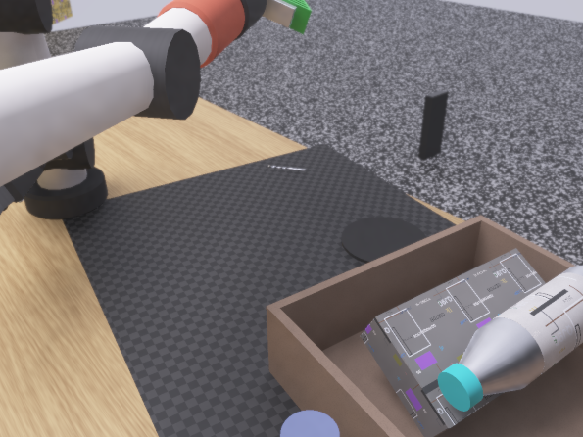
measured distance the coaster at [378, 237] to the bottle at [528, 337] ... 29.0cm
far object the bottle at [528, 337] vs the coaster at [378, 237] ... the coaster
the point at [95, 330] depth ... 54.7cm
the point at [308, 368] depth value ... 42.4cm
the point at [153, 77] distance from lens ... 36.6cm
which farther the point at [24, 96] vs the point at [432, 156] ... the point at [432, 156]
